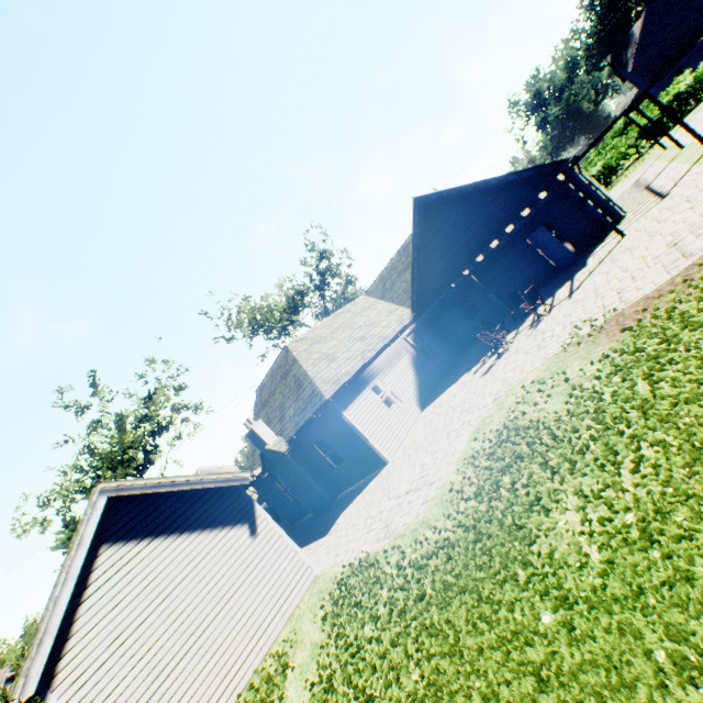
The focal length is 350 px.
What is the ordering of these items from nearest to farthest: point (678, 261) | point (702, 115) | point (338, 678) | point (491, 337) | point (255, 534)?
point (338, 678) → point (678, 261) → point (255, 534) → point (491, 337) → point (702, 115)

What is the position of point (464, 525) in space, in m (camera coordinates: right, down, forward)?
(1.89, 2.93, 5.91)

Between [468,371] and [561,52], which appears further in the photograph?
[561,52]

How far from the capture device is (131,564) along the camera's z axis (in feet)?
26.9

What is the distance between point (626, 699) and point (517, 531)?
7.77 feet

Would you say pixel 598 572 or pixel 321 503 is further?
pixel 321 503

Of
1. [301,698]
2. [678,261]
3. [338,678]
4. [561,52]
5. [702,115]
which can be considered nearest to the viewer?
[338,678]

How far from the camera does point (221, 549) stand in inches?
364

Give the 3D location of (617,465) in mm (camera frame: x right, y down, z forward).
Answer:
(3295, 1406, 4348)

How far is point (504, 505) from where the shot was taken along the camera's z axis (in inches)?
216

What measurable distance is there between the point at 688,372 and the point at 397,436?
1091 centimetres

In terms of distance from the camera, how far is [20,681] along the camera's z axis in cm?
610

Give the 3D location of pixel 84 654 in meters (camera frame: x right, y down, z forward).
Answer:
(-5.36, 6.06, 7.04)

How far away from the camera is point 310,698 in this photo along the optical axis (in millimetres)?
5617

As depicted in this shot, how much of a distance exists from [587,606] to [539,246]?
16776mm

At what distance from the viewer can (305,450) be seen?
645 inches

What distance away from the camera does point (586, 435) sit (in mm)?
5402

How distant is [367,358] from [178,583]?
1076cm

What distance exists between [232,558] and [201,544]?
2.92 ft

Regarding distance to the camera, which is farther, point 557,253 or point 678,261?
point 557,253

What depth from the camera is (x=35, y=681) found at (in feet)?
20.5

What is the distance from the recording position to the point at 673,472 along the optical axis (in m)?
3.71

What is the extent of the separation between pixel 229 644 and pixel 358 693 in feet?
16.5
